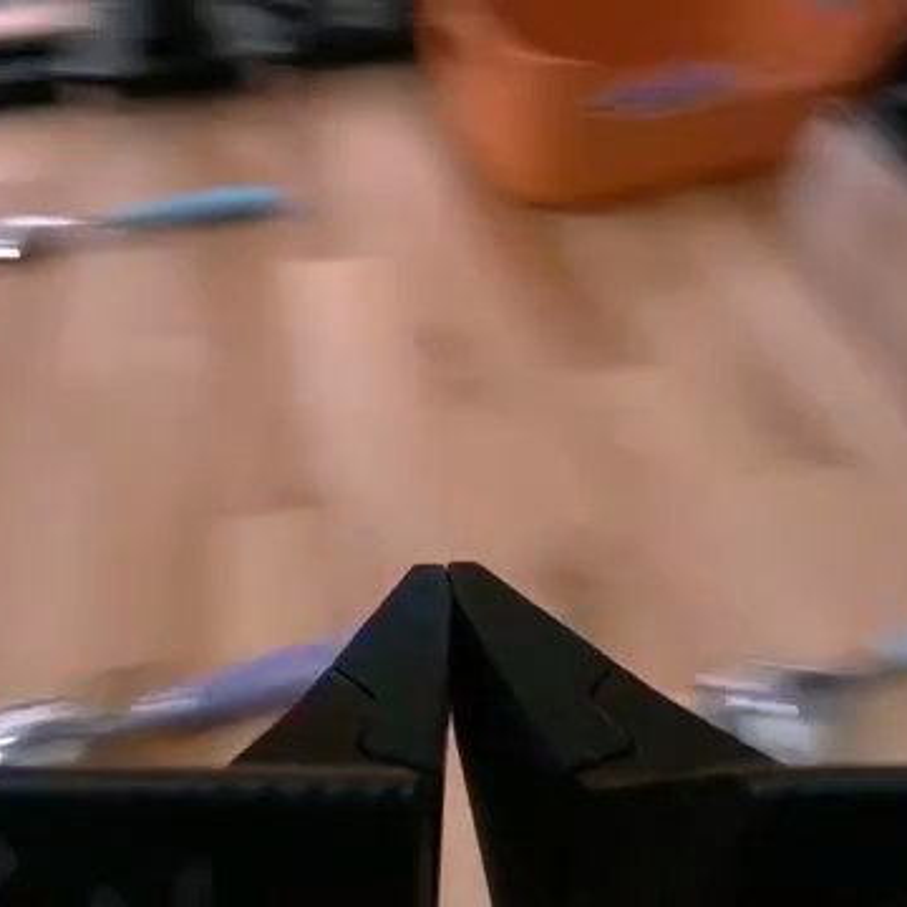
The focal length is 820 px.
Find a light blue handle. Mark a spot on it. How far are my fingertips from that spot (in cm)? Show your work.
Where the fingertips would meet: pixel (454, 603), depth ≈ 11.0 cm
Light blue handle: pixel (235, 202), depth ≈ 40.4 cm
Forward = object depth - fingertip depth = 40.4 - 11.0 = 29.4 cm
Right of the fingertips ≈ -8.1 cm
Down from the fingertips ≈ -14.7 cm
Total distance = √(forward² + right² + down²) = √(29.4² + (-8.1)² + (-14.7)²) = 33.9 cm
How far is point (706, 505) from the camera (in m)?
0.28
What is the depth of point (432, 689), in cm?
7.0
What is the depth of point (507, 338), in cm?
33.8
